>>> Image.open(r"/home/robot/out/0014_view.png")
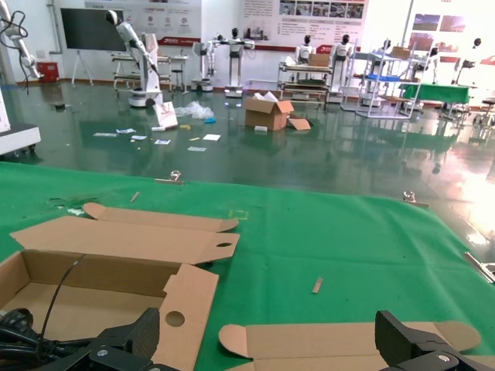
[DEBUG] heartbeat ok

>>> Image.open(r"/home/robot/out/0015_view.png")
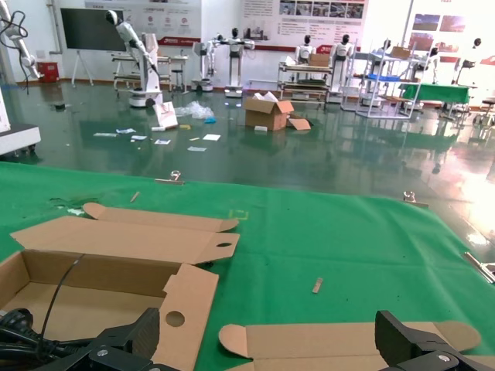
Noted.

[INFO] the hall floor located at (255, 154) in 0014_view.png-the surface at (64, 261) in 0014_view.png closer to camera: the surface at (64, 261) in 0014_view.png
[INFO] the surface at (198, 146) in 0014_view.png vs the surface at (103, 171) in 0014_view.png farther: the surface at (198, 146) in 0014_view.png
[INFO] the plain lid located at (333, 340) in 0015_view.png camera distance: 36 cm
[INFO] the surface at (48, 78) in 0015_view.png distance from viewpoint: 573 cm
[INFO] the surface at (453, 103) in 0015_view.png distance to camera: 473 cm
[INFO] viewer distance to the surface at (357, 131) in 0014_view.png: 420 cm
